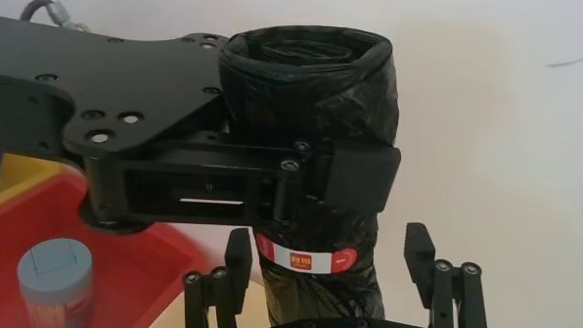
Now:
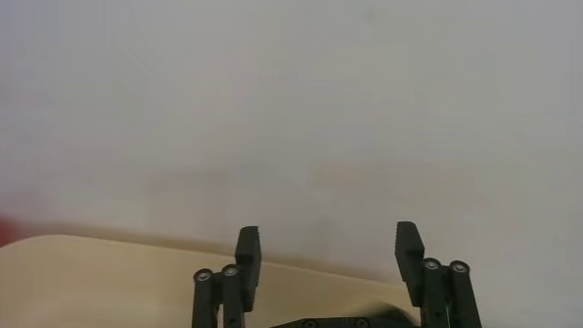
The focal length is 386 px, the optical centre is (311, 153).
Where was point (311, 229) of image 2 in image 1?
out of view
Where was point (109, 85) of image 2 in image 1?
hidden
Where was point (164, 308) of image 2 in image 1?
out of view
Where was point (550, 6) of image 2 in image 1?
out of view
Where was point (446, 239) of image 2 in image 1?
out of view
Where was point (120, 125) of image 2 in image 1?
hidden
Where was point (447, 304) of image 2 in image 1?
on the gripper
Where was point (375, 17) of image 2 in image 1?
out of view
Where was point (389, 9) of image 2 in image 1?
out of view
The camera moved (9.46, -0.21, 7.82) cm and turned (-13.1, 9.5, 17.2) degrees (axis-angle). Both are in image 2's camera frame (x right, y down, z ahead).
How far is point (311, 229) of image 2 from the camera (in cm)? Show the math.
Same point in image 1: out of view, so can't triangulate
Depth ~ 28.6 cm
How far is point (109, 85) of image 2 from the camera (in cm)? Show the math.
Same point in image 1: hidden, so can't triangulate
Depth ~ 21.6 cm
